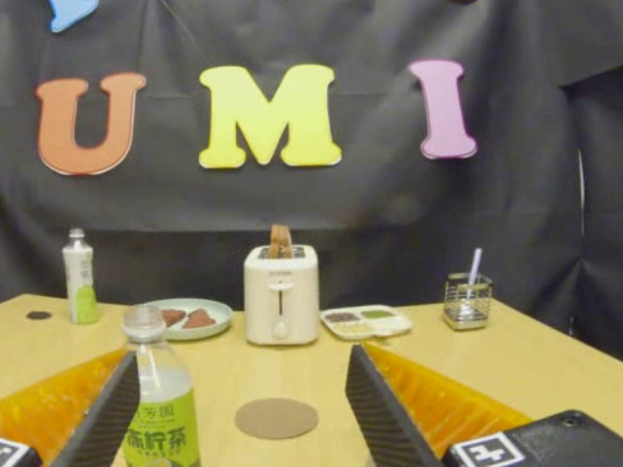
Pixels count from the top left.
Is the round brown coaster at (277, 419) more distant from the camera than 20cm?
yes
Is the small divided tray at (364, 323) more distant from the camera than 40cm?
yes
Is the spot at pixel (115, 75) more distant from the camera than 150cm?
no
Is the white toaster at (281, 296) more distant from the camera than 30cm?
yes
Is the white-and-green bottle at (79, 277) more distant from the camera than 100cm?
no
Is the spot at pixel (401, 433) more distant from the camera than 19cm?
no
